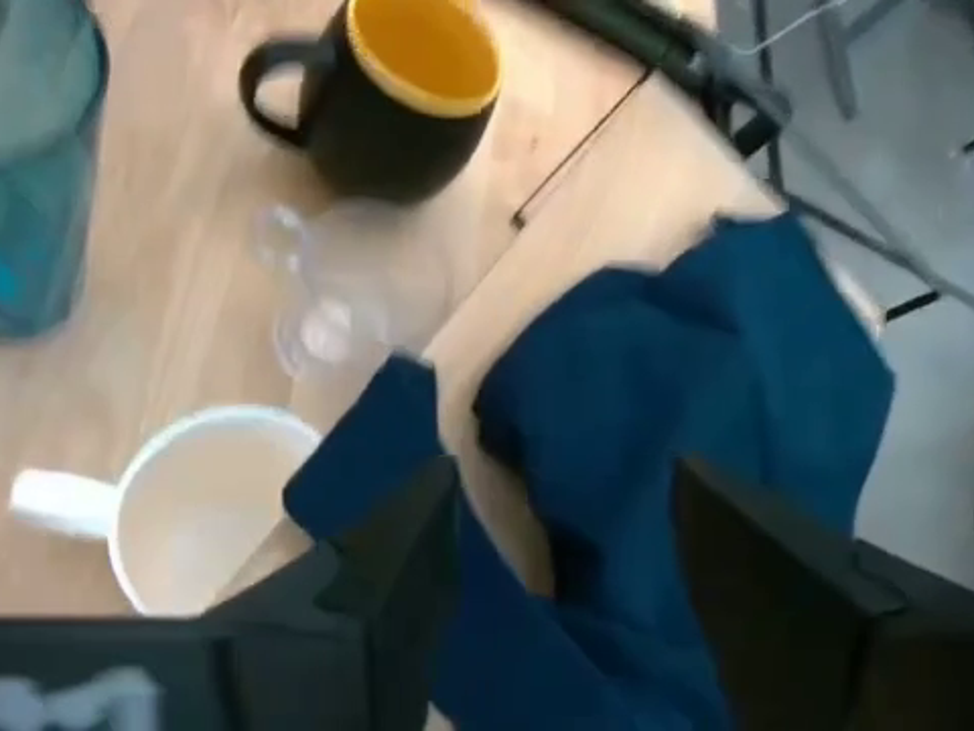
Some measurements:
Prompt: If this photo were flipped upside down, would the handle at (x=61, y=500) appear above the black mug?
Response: Yes.

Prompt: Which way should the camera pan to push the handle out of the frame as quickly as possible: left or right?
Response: Right.

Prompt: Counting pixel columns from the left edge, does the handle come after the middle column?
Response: No.

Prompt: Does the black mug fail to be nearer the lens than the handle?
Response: Yes.

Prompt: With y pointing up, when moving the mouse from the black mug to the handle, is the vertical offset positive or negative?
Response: Negative.

